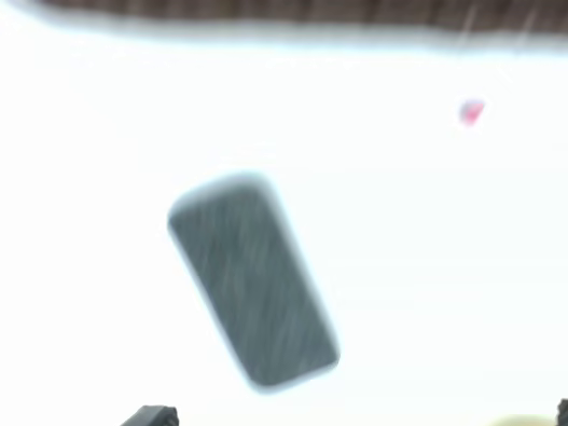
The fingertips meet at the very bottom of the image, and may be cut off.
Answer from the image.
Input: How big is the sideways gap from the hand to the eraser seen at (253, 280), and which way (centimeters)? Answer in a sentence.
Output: Lining my fingers up with the eraser seen at (253, 280) takes a sideways move of 4.8 cm left.
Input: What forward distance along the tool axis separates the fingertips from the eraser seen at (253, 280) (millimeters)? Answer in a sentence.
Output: The forward distance from the fingertips along the approach axis to the eraser seen at (253, 280) is 179 mm.
